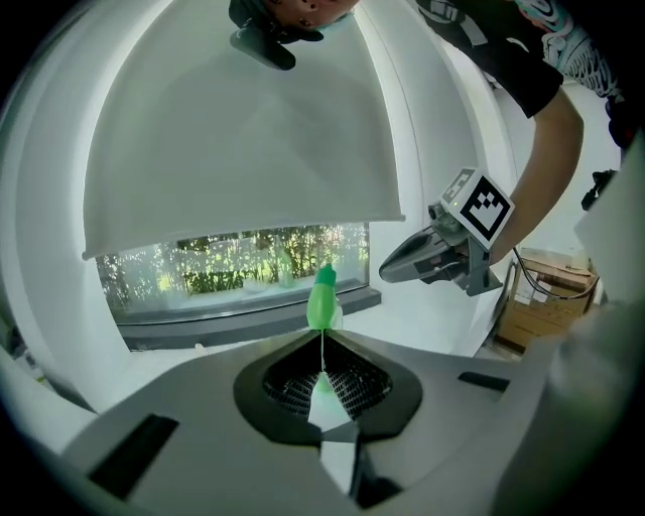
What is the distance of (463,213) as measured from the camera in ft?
0.419

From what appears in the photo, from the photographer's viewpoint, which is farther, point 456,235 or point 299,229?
point 299,229

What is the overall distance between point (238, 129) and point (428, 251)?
0.387 metres

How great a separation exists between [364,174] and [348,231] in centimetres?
31.1

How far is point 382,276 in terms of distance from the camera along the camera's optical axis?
224 millimetres

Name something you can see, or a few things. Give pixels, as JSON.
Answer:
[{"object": "pale roller blind", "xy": [241, 152]}, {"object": "low window", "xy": [233, 267]}]

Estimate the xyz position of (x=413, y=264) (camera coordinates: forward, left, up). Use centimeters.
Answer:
(18.2, -11.7, -1.0)

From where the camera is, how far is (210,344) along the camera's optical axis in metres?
0.343

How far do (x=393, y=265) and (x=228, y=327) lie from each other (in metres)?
0.461

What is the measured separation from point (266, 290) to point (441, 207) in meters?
0.567

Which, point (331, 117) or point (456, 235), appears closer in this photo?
point (456, 235)

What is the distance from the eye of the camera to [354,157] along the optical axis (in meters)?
0.314

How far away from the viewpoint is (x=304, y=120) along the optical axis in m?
0.259

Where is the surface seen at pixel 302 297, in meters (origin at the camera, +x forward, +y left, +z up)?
(0.538, 0.076, -0.148)

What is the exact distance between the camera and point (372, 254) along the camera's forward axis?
0.614m

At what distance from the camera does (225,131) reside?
0.212 meters

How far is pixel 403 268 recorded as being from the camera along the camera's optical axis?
0.633 feet

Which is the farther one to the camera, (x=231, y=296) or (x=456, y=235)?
(x=231, y=296)
